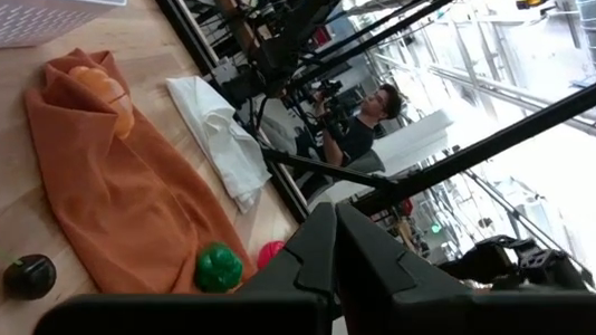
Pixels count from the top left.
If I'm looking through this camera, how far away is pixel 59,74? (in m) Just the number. 0.304
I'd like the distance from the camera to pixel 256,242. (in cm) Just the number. 59.0
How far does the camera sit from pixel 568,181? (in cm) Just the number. 356.4
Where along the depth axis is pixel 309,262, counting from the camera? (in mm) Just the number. 68
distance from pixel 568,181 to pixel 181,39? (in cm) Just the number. 412.5
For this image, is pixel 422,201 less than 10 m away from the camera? Yes.
